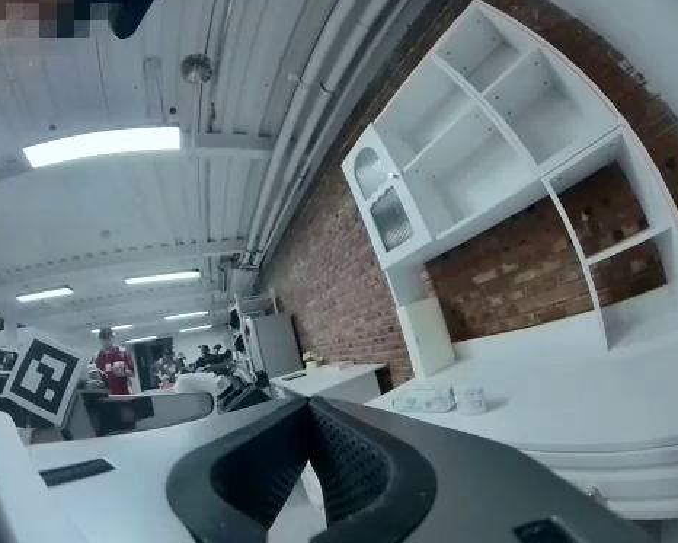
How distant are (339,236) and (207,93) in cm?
152.5

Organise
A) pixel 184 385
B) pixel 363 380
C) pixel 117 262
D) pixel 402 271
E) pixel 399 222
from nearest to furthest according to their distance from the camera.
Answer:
pixel 184 385
pixel 399 222
pixel 402 271
pixel 363 380
pixel 117 262

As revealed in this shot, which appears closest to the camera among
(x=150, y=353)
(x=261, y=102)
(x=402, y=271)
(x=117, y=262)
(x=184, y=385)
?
(x=184, y=385)

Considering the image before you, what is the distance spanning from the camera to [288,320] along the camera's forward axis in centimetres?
268.5

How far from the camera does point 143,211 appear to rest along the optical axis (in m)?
1.928

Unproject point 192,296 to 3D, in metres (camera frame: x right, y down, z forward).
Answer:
(-2.821, 0.449, 3.702)

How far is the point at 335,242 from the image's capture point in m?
1.858

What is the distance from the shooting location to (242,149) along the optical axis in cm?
162.8

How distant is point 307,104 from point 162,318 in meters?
4.386

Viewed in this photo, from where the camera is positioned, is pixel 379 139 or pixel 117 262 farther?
pixel 117 262

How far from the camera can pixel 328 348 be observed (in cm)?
211.5

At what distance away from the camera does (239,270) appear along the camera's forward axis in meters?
3.275

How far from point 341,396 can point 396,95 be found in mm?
1589

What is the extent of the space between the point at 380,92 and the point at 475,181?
92.9cm

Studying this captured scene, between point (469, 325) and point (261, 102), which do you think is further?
point (261, 102)

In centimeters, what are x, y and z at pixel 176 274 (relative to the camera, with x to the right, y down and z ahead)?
(-240.4, 1.0, 277.8)

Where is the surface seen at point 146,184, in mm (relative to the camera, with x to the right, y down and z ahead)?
(-1884, -915, 1657)

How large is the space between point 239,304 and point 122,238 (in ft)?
6.128

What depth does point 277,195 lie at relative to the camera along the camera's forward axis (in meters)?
2.131

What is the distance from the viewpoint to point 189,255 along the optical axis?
108.83 inches

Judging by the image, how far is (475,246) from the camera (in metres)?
0.937

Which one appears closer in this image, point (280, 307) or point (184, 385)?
point (184, 385)

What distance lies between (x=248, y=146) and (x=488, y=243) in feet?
6.148
